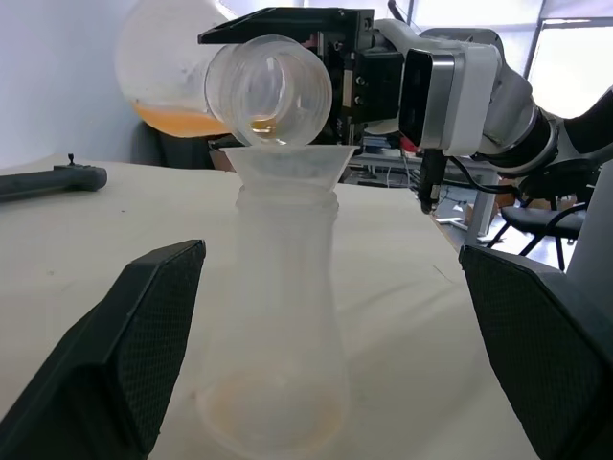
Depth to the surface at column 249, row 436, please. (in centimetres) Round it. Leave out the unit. 19
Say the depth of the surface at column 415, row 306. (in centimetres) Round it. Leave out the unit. 34
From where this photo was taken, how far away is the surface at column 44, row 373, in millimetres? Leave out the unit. 55
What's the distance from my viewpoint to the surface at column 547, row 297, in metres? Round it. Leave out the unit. 0.07
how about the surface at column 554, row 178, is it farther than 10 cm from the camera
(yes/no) yes
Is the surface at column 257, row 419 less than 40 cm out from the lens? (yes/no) yes
